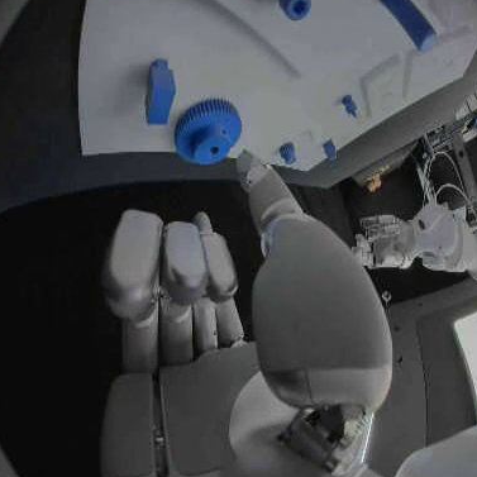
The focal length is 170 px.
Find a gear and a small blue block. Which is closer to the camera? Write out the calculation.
Gear: pixel (209, 132), depth: about 12.3 cm
Small blue block: pixel (160, 91), depth: about 6.5 cm
Comparison: 6.5 < 12.3
Closer to the camera: small blue block
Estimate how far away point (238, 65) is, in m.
0.093
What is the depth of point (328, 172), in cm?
46.6
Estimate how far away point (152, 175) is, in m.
0.179
